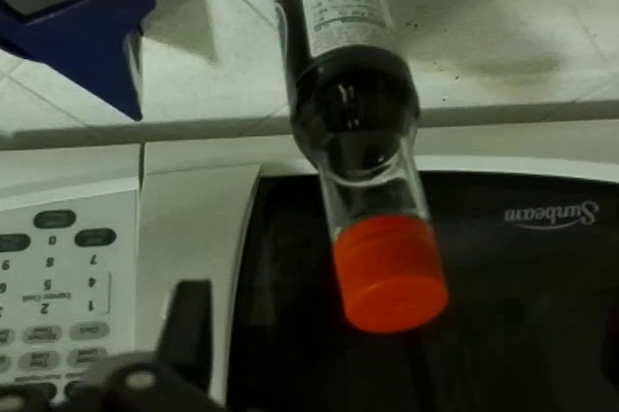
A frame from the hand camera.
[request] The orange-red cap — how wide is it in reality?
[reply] 3.1 cm
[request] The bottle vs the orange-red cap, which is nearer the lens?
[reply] the orange-red cap
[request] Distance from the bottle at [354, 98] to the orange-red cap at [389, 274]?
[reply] 7.1 cm
